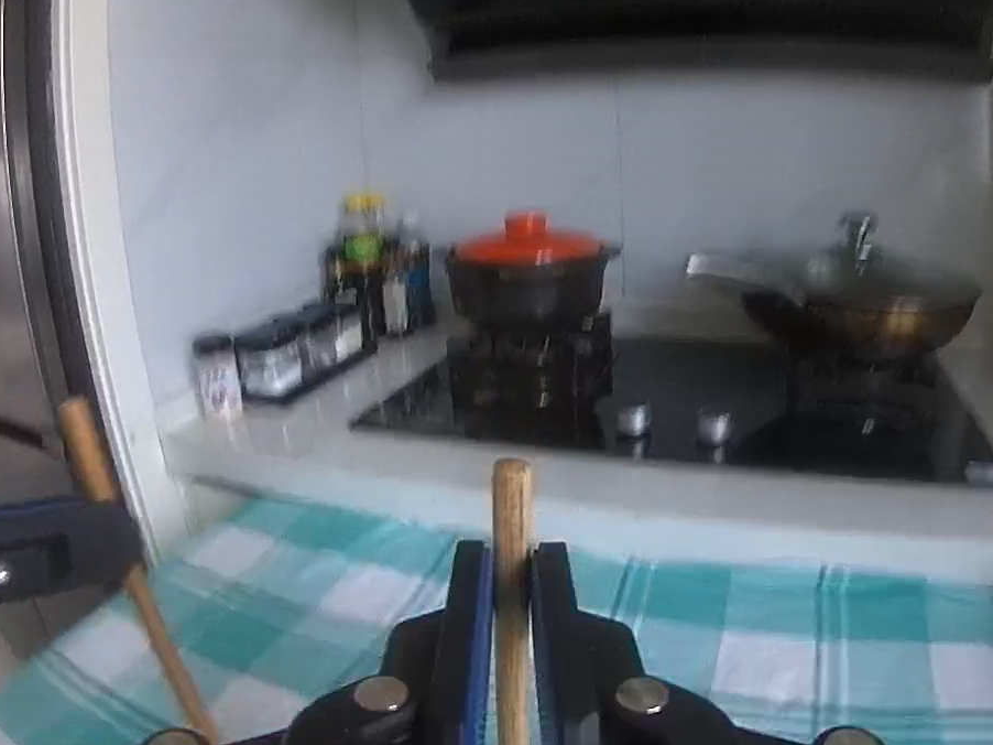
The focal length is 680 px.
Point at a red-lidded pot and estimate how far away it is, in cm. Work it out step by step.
Location: (526, 277)
Opposite edges: (446, 267), (603, 273)
Size in the image = √((603 − 446)² + (273 − 267)²) = 157 px
Actual size ≈ 20.1 cm
Depth = focal length × actual size ÷ size in the image = 680 × 20.1 ÷ 157 = 87.1 cm
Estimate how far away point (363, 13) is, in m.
1.120
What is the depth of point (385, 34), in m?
1.119
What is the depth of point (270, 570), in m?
0.615
